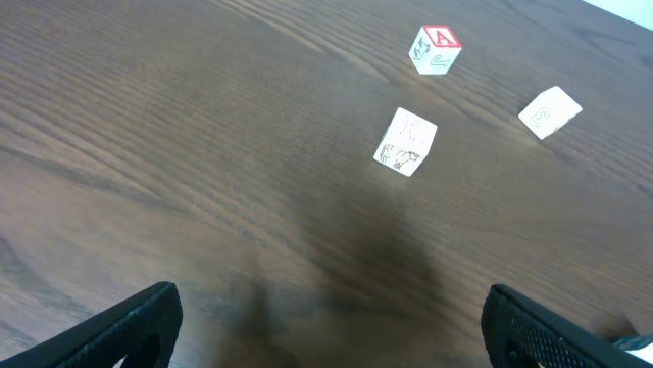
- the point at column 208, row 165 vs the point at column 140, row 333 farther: The point at column 208, row 165.
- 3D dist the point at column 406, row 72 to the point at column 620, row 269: 23 cm.
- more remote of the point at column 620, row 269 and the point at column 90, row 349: The point at column 620, row 269.
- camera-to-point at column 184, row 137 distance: 22 cm.
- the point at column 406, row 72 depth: 30 cm.
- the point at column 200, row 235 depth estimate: 19 cm.
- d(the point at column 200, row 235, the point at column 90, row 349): 13 cm.
